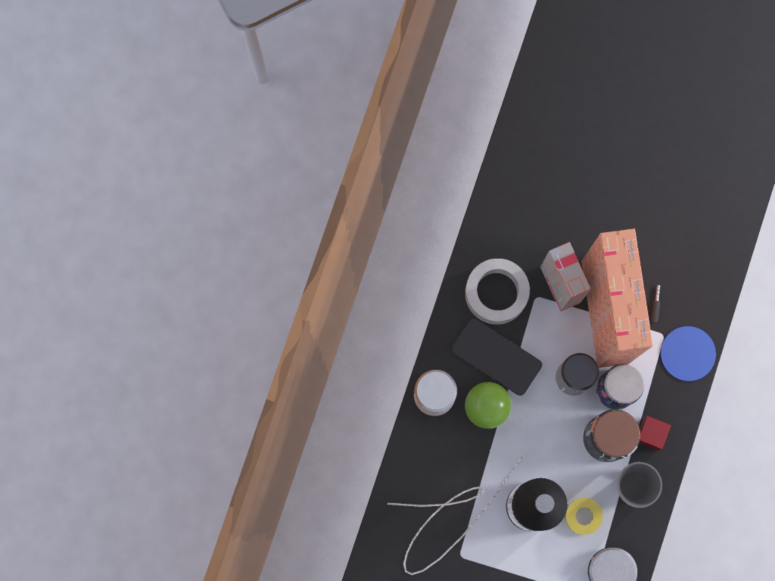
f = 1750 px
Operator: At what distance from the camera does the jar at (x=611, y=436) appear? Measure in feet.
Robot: 9.9 ft.
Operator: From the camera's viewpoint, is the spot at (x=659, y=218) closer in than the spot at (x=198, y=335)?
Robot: Yes.
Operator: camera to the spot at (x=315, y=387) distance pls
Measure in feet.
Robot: 11.9 ft.
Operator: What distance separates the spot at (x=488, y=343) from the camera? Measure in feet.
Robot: 10.4 ft.
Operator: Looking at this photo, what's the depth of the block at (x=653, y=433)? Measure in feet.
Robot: 10.2 ft.
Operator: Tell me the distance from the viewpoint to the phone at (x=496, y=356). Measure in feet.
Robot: 10.4 ft.
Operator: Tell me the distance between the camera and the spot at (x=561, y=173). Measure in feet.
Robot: 10.6 ft.
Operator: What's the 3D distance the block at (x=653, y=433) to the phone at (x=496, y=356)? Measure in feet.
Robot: 1.0 ft.
